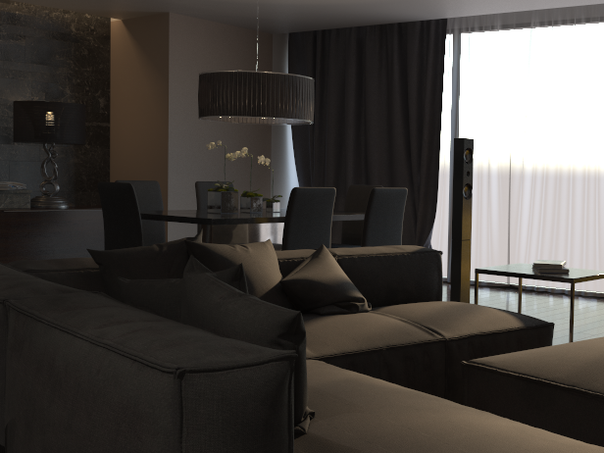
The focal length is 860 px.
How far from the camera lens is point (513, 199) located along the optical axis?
789cm

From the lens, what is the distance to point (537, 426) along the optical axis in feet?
9.01

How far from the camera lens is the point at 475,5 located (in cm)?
713

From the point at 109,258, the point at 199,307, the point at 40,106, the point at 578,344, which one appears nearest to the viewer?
the point at 199,307

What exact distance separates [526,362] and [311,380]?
0.82 m

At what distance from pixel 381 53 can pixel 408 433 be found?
6967 mm

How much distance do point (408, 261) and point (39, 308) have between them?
2.32 meters

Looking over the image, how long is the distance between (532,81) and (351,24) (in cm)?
187

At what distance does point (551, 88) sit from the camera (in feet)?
24.7

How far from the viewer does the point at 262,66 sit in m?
9.15

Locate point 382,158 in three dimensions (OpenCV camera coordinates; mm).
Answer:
(814, -688, 8693)

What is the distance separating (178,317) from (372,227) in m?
3.43

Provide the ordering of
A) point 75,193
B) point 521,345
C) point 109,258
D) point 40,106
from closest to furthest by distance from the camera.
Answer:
point 109,258, point 521,345, point 40,106, point 75,193

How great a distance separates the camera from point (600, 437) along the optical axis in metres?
2.53

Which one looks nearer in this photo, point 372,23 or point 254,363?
point 254,363

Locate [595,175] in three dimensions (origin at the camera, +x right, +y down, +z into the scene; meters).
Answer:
(2.59, -0.46, 7.36)

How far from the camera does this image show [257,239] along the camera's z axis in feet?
20.5

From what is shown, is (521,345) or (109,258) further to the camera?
(521,345)

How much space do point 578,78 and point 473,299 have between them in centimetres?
218

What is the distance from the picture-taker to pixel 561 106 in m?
7.54

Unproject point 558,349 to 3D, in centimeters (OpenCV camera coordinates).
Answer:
(94, 46, 308)

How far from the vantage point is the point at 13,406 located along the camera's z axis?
2.37 metres
